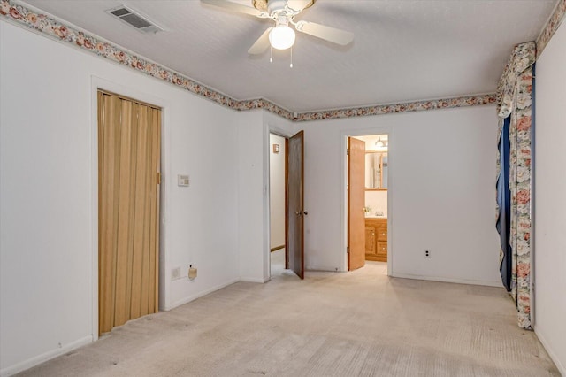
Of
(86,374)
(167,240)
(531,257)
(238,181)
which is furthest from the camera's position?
(238,181)

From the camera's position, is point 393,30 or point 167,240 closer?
point 393,30

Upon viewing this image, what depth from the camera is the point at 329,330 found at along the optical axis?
3102 mm

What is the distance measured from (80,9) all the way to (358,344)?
10.2 ft

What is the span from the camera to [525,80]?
2.96 m

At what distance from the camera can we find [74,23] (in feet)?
8.87

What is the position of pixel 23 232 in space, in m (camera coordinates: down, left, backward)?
(0.29, 1.70, -2.42)

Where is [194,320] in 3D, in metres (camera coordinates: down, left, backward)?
(1.20, 0.81, -3.35)

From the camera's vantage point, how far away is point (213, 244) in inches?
171

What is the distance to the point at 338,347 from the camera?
277 cm

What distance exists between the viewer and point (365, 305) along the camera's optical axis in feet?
12.3

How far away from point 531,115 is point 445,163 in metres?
1.90

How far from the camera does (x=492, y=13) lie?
2547mm

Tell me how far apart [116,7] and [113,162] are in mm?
1222

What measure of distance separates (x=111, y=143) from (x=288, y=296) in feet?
7.90

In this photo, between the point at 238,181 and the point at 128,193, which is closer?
the point at 128,193

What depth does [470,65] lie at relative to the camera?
3.59 meters

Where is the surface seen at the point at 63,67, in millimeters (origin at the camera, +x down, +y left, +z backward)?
(-877, 1596, -2682)

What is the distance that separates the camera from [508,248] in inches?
151

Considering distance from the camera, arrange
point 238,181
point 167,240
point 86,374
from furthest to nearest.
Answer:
point 238,181
point 167,240
point 86,374

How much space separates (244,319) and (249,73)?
243 centimetres

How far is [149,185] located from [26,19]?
1.58 metres

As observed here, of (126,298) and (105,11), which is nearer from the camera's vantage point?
(105,11)
